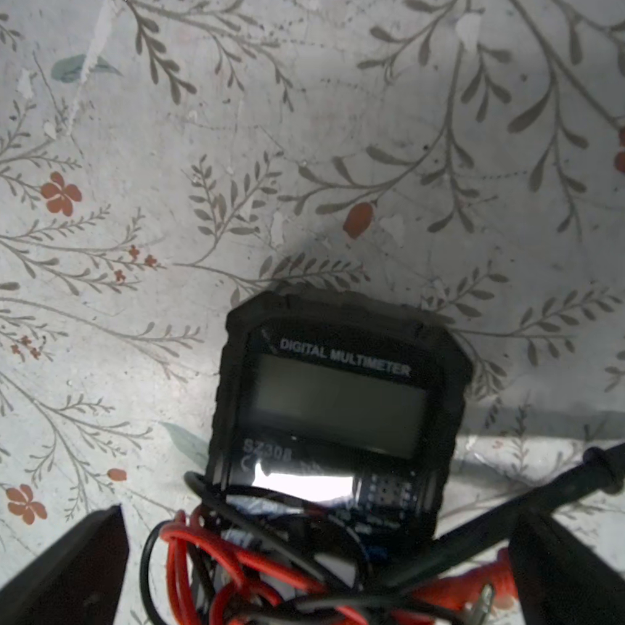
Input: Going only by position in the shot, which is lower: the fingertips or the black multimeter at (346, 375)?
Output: the fingertips
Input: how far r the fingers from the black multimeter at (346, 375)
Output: 3.6 centimeters
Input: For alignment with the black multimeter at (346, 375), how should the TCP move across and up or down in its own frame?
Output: right: 0.5 centimeters, then up: 2.0 centimeters
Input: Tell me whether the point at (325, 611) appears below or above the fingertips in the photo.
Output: below
